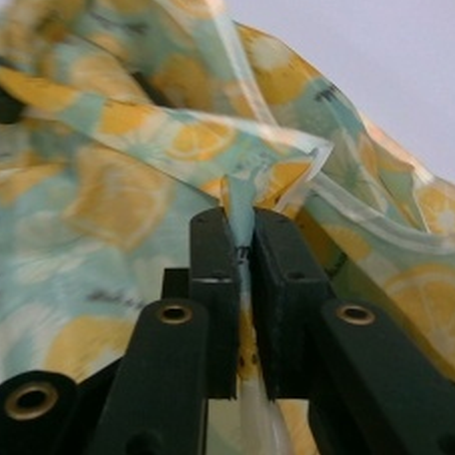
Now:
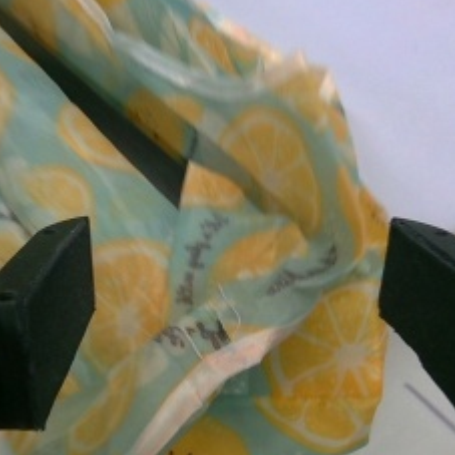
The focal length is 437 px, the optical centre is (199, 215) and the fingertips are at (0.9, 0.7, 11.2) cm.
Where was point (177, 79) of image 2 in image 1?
[348, 210]
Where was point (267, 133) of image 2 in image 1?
[450, 295]
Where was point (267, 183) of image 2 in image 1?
[437, 343]
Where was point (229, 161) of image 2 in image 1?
[389, 304]
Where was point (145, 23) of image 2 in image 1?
[309, 126]
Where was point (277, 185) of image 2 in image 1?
[451, 350]
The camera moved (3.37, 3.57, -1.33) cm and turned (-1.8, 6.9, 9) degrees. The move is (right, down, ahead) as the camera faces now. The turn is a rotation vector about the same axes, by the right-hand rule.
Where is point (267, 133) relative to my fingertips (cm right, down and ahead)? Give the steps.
Same point in image 1: (450, 295)
Lens distortion: small
Corrected for the turn = (450, 295) rotated by (1.8, -6.9, -9) degrees = (391, 243)
Disparity in x = 391 − 267 = 124 px
Pixels from centre = 391 − 199 = 192 px
Depth = (focal length × move right − pixels from centre × move ahead) / disparity = (437 × 3.37 − 192 × (-1.33)) / 124 = (1472.69 − (-255.36)) / 124 = 1728.05 / 124 = 13.9 cm
Right of the camera = (x − centre x) × depth / focal length = (267 − 199) × 13.9 / 437 = 2.2 cm
Down from the camera = (y − centre y) × depth / focal length = (133 − 215) × 13.9 / 437 = -2.6 cm
From the fingertips = (right, down, depth) − fingertips = (2.2, -2.6, 13.9) − (0.9, 0.7, 11.2) = (1.3, -3.3, 2.7) cm
Would closing now pinch that exact spot? no
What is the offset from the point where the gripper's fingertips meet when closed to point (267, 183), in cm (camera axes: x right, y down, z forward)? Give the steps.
Same point in image 1: (437, 343)
Lens distortion: small
Corrected for the turn = (437, 343) rotated by (1.8, -6.9, -9) degrees = (386, 289)
Disparity in x = 386 − 267 = 119 px
Pixels from centre = 386 − 199 = 187 px
Depth = (focal length × move right − pixels from centre × move ahead) / disparity = (437 × 3.37 − 187 × (-1.33)) / 119 = (1472.69 − (-248.71)) / 119 = 1721.4 / 119 = 14.5 cm
Right of the camera = (x − centre x) × depth / focal length = (267 − 199) × 14.5 / 437 = 2.3 cm
Down from the camera = (y − centre y) × depth / focal length = (183 − 215) × 14.5 / 437 = -1.1 cm
From the fingertips = (right, down, depth) − fingertips = (2.3, -1.1, 14.5) − (0.9, 0.7, 11.2) = (1.4, -1.8, 3.3) cm
Would closing now pinch that exact spot? no
